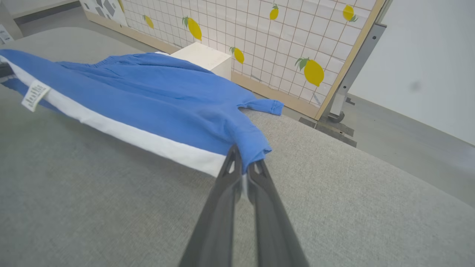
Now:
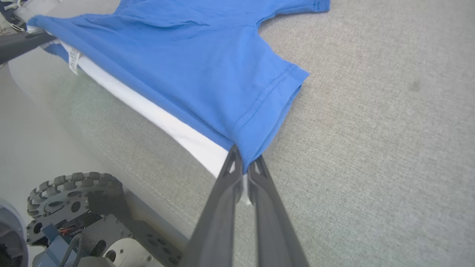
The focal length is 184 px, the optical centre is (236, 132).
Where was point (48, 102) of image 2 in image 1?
out of view
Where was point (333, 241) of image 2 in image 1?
out of view
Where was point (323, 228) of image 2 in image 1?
out of view
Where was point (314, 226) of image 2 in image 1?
out of view
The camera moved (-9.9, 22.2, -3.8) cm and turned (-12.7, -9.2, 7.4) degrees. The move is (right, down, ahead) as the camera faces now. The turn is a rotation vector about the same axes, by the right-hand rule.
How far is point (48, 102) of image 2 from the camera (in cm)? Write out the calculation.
Same point in image 1: out of view, so can't triangulate
Estimated depth ≈ 26.9 cm
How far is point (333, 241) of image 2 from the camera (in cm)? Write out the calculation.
Same point in image 1: out of view, so can't triangulate
Estimated depth ≈ 13.0 cm
